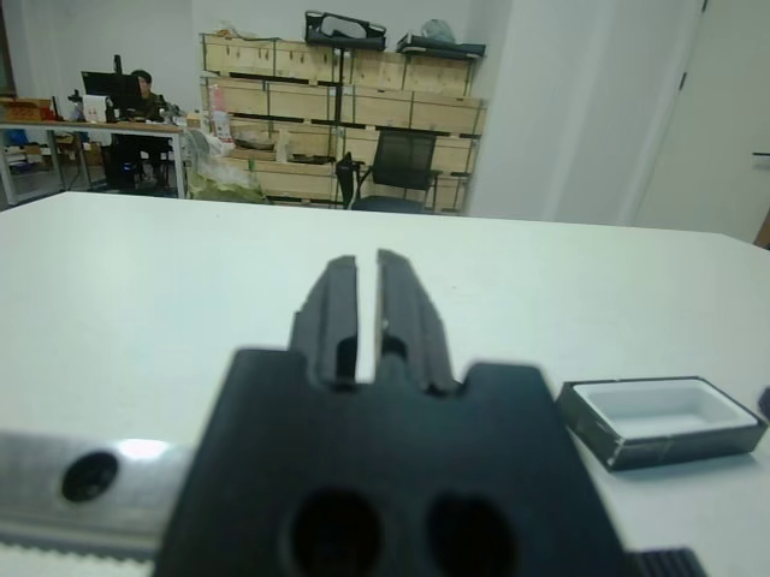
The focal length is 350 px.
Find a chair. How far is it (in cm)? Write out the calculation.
Pixel: (403, 167)
Endpoints: (336, 171), (436, 171)
Size in the image = 436 − 336 = 100 px
Real size ≈ 78.2 cm
Distance from the camera = focal length × real size ÷ size in the image = 350 × 78.2 ÷ 100 = 273.7 cm
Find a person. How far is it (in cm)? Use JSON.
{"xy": [140, 90], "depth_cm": 315.6}
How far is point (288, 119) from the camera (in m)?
2.869
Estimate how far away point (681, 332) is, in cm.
34.1
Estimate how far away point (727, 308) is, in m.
0.406
